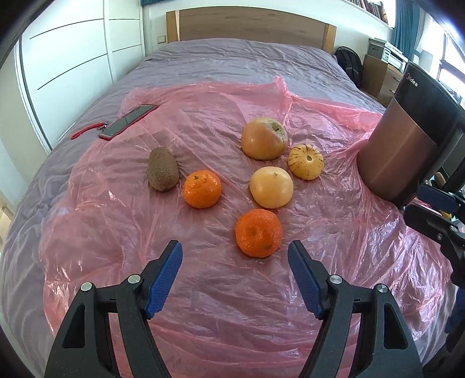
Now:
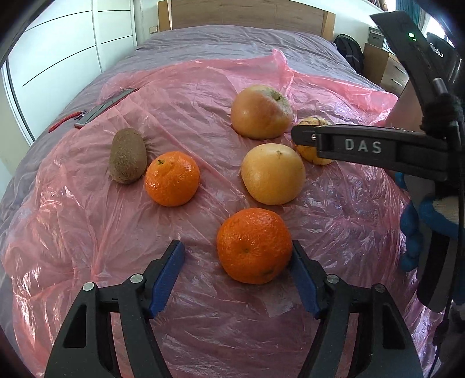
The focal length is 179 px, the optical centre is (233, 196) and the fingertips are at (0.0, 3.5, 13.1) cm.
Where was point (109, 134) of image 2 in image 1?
[141, 150]
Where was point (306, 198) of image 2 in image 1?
[294, 204]
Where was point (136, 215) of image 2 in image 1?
[176, 214]
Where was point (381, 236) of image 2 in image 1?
[351, 231]
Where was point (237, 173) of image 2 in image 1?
[247, 186]
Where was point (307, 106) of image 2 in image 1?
[301, 131]
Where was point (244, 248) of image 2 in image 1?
[253, 232]
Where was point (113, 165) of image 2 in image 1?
[154, 177]
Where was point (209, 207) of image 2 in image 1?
[228, 209]
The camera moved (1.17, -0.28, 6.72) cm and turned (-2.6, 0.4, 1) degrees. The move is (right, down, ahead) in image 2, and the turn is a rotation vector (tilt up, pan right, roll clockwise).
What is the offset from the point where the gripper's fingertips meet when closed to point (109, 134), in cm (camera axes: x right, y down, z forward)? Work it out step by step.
Match in image 1: (141, 150)
Lens distortion: too large to triangulate
Depth ~ 18.1 cm
Right of the camera ~ -16.1 cm
Down from the camera ~ -8.0 cm
Offset = (right, down, depth) - fingertips = (-16.1, -8.0, 18.1) - (0.0, 3.5, 13.1) = (-16.1, -11.5, 5.0) cm
Would the fingertips close on that exact spot? no
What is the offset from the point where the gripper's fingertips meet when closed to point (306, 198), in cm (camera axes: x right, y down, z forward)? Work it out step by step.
Match in image 1: (294, 204)
Lens distortion: small
With the camera's turn undone = (294, 204) rotated by (2.6, -0.4, -1) degrees = (293, 195)
Parallax in x = 293 - 306 = -13 px
Pixels from centre = 293 - 233 = 60 px
Depth = (focal length * move right - pixels from centre * move ahead) / parallax = (179 * 1.17 - 60 * 6.72) / (-13) = (209.43 - 403.2) / (-13) = -193.77 / (-13) = 14.9 cm
Right of the camera ~ 6.5 cm
Down from the camera ~ 0.2 cm
Offset = (right, down, depth) - fingertips = (6.5, 0.2, 14.9) - (0.0, 3.5, 13.1) = (6.5, -3.3, 1.8) cm
Would the fingertips close on that exact spot? no
